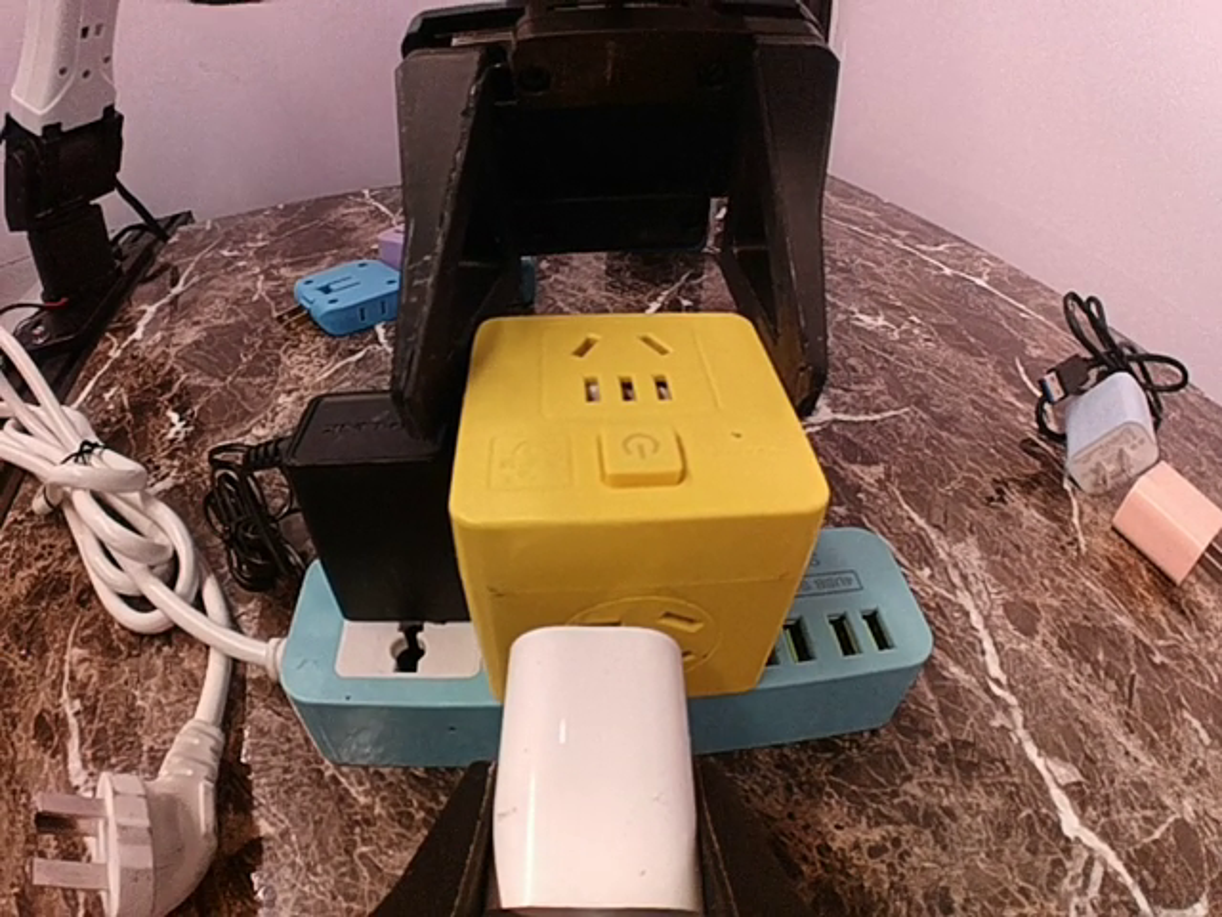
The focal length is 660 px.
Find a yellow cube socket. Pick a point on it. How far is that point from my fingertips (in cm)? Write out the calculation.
Where the fingertips would meet: pixel (595, 792), depth: about 9.4 cm
Yellow cube socket: pixel (642, 488), depth: about 9.8 cm
Forward = object depth - fingertip depth = 9.8 - 9.4 = 0.4 cm
Right of the fingertips: about 0.7 cm
Down from the fingertips: about -4.8 cm
Distance = sqrt(forward^2 + right^2 + down^2) = sqrt(0.4^2 + 0.7^2 + (-4.8)^2) = 4.9 cm
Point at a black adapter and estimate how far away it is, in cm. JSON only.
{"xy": [371, 486], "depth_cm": 12.2}
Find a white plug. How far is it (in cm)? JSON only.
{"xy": [1110, 425], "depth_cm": 21.7}
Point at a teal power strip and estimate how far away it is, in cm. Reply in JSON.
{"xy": [854, 644], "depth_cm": 14.8}
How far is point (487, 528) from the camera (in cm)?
9.3
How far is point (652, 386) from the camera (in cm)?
11.6
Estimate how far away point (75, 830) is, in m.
0.117
